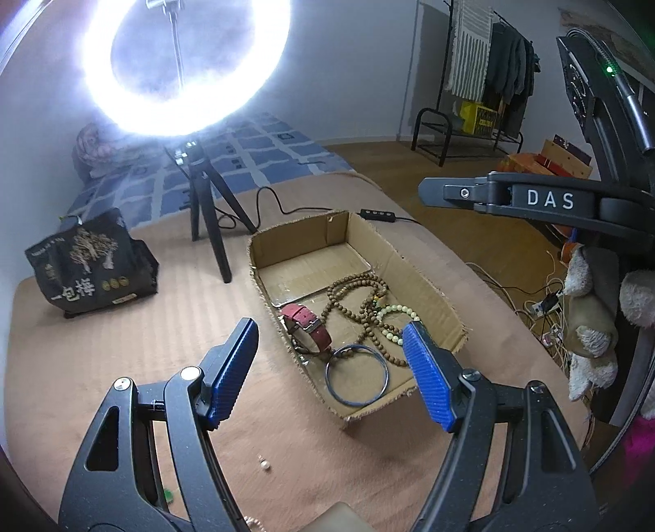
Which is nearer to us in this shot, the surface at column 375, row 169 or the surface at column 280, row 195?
the surface at column 280, row 195
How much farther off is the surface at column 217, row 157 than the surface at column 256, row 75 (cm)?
51.5cm
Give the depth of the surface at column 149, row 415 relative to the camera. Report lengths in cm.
5.6cm
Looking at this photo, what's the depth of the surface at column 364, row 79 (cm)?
146.8cm
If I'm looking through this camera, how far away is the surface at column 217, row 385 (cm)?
7.0cm
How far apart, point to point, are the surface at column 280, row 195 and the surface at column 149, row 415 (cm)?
51.2cm
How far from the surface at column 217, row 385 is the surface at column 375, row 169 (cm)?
155.3cm
